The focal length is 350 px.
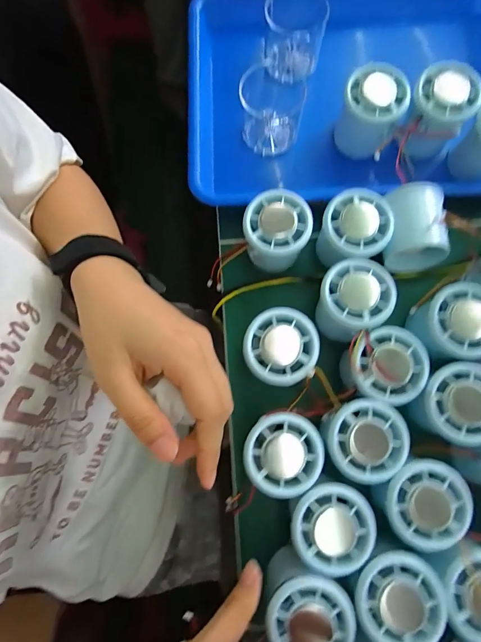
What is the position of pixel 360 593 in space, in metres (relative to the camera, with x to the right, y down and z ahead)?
(0.082, 0.186, 0.239)

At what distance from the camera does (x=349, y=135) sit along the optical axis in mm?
335

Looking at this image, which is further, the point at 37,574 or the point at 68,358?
the point at 37,574

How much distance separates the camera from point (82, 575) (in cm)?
36.6

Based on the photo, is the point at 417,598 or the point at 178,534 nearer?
the point at 417,598

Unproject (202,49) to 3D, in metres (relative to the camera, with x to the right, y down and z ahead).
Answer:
(-0.040, -0.285, 0.369)

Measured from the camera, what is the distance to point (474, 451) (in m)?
0.268

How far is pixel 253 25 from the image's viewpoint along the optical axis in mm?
385

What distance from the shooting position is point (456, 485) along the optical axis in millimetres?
249

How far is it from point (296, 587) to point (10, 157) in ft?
1.183

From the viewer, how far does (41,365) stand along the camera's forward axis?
10.07 inches

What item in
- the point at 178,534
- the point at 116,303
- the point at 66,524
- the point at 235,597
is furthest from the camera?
the point at 178,534

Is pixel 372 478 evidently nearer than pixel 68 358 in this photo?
Yes

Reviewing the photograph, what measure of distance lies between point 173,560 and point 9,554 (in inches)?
9.02

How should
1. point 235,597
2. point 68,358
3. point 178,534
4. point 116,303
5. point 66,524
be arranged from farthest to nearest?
point 178,534 > point 66,524 > point 68,358 > point 235,597 > point 116,303

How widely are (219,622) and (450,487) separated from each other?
0.180m

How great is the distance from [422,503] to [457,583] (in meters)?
0.056

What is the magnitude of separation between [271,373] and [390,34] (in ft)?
1.364

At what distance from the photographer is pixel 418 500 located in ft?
0.815

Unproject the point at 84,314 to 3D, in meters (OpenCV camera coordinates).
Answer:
(-0.096, -0.004, 0.217)

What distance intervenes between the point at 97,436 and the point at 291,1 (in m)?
0.484

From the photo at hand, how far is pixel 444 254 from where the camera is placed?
0.306m

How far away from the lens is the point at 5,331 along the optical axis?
0.741 ft
